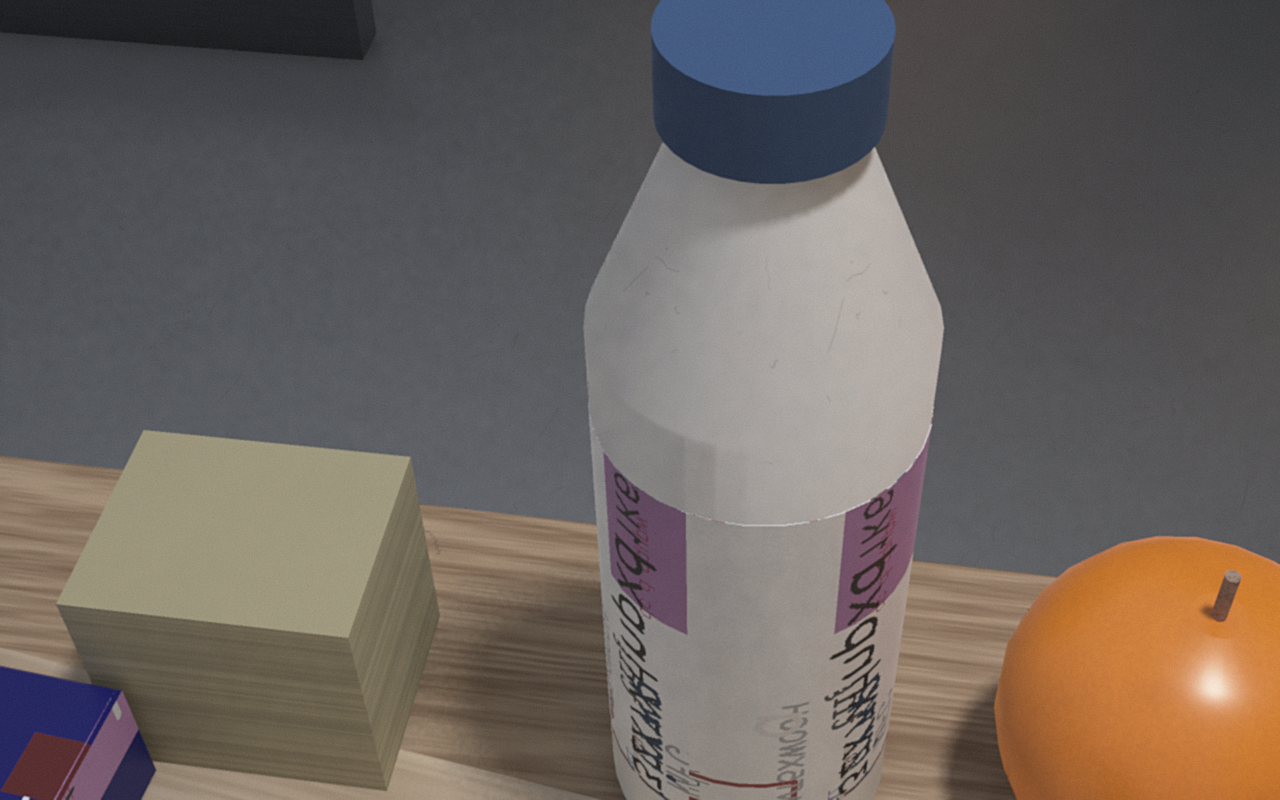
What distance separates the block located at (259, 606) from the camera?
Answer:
284 millimetres.
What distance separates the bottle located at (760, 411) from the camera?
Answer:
219 millimetres.
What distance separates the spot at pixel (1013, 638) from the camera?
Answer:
290 millimetres.
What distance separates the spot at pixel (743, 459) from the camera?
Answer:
223 millimetres.
